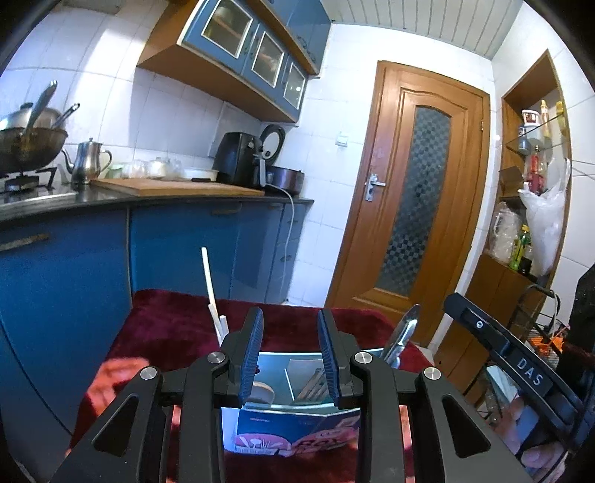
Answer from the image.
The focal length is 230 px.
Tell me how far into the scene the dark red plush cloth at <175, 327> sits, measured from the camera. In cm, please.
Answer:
34.8 cm.
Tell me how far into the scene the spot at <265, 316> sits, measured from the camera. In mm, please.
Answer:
457 mm.
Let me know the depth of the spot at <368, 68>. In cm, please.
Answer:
116.9 cm.
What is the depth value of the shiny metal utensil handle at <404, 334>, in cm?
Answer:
22.3 cm.
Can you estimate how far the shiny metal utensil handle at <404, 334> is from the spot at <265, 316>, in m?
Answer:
0.297 m.
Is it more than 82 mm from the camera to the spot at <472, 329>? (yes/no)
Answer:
Yes.
